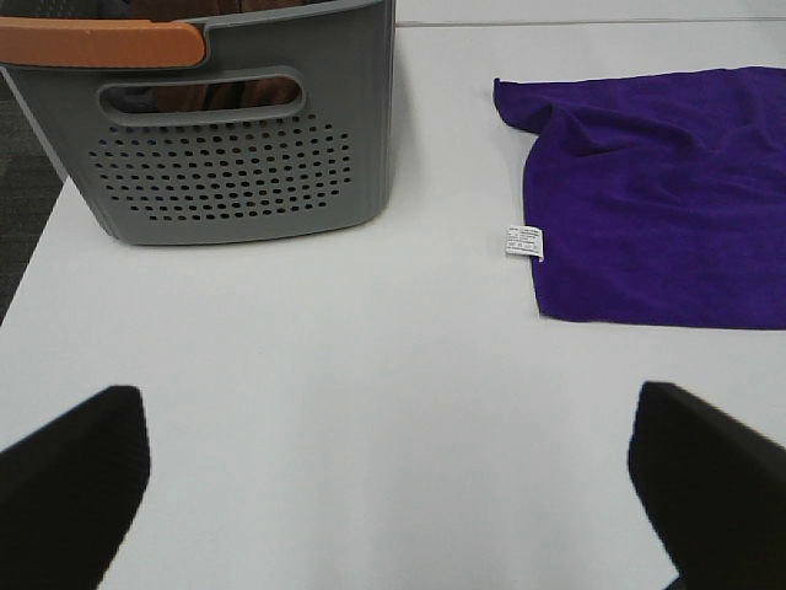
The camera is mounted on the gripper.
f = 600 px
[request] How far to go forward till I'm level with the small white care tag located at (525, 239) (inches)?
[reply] Roughly 13.5 inches
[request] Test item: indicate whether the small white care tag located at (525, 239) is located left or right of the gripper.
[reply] Right
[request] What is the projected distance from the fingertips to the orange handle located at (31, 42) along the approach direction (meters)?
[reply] Roughly 0.245 meters
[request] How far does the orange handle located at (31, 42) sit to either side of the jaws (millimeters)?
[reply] Left 186 millimeters
